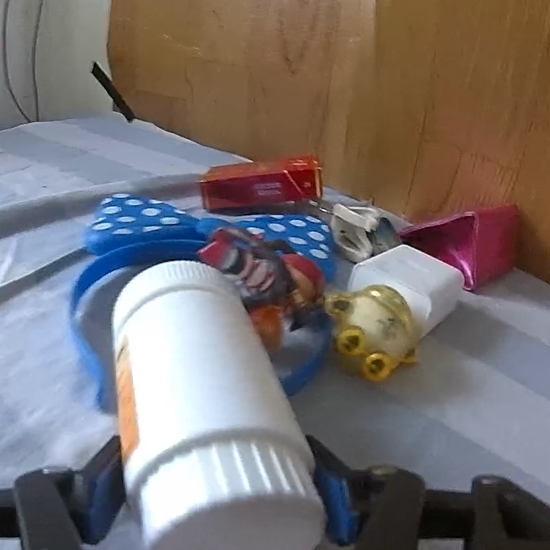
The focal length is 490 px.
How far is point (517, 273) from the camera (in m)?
0.34
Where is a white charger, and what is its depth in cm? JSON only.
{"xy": [406, 282], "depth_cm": 22.7}
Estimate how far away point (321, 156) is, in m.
0.43
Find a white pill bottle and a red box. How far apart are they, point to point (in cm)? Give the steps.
White pill bottle: pixel (207, 408), depth ≈ 10.3 cm
Red box: pixel (260, 183), depth ≈ 33.3 cm
Difference in the image plane ≈ 12.6 cm
Depth difference = 33.3 − 10.3 = 23.0 cm
Total distance = √(difference in the image plane² + depth difference²) = √(12.6² + 23.0²) = 26.2 cm
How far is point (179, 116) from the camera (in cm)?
51.8
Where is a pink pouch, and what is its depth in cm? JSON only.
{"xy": [465, 242], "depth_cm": 29.4}
